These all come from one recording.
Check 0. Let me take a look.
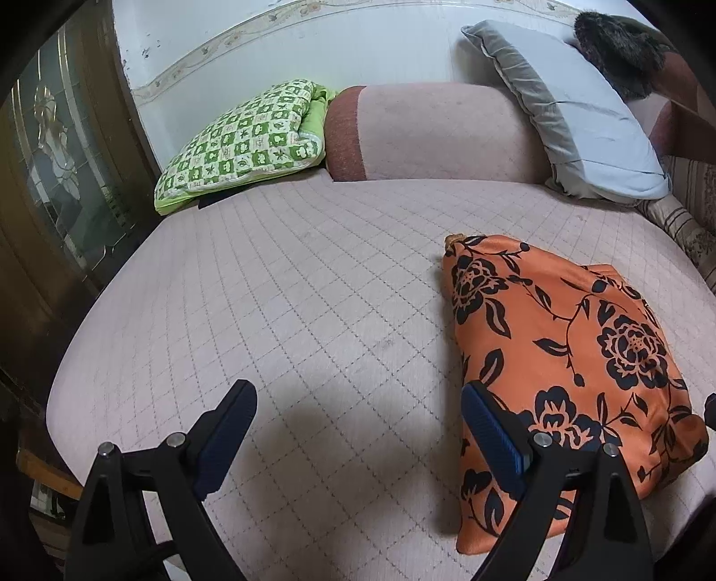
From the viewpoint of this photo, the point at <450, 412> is 8.0 inches away.
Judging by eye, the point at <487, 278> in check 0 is 8.5 inches from the camera.
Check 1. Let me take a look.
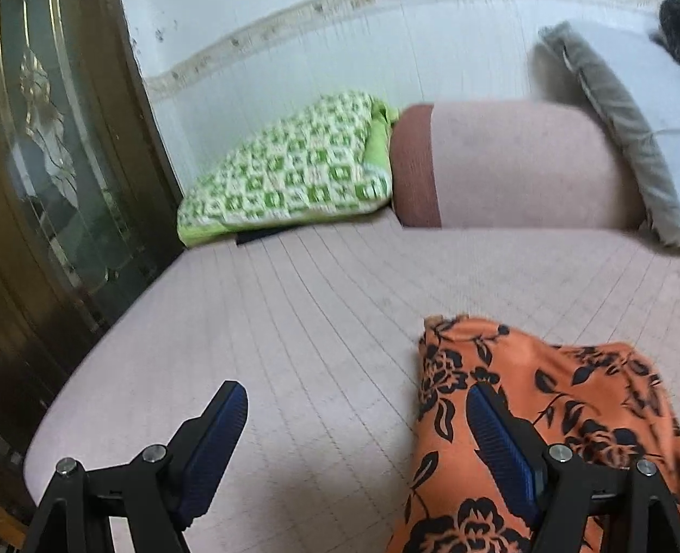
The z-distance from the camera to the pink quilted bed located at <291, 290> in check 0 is 13.3 inches.
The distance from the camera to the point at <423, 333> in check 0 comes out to 10.3 inches.
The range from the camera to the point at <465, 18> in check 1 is 24.8 inches.
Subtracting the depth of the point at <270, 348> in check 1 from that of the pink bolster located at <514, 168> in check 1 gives 4.4 inches.
